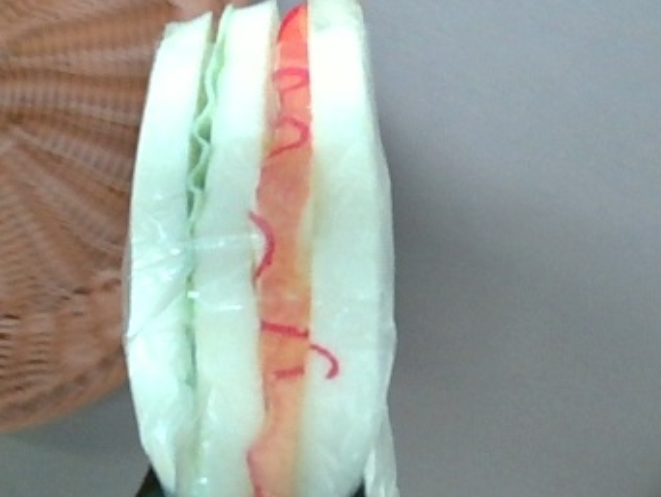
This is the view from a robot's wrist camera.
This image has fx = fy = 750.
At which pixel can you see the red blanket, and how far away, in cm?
No red blanket in view, so I can't say.

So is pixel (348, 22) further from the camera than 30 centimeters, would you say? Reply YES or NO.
NO

